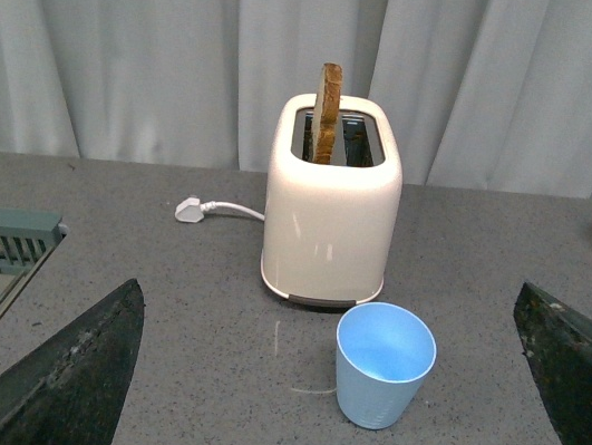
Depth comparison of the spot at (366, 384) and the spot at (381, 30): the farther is the spot at (381, 30).
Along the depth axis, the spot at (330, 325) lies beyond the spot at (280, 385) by 0.065 m.
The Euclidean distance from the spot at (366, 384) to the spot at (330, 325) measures 0.140 m.
